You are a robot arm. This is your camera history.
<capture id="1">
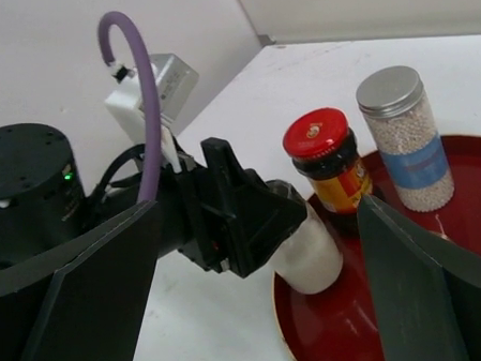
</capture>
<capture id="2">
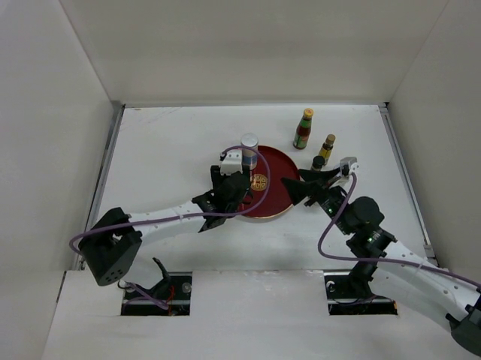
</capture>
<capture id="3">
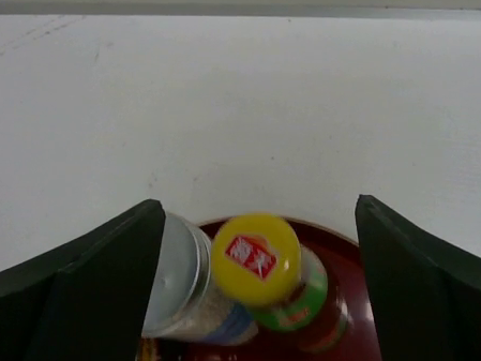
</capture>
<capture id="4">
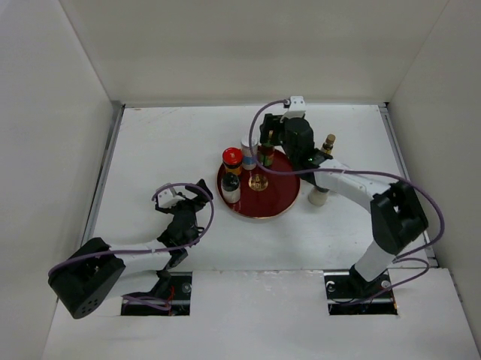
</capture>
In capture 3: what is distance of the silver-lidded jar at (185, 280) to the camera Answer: Looking through the camera, the silver-lidded jar at (185, 280) is about 19.3 cm away.
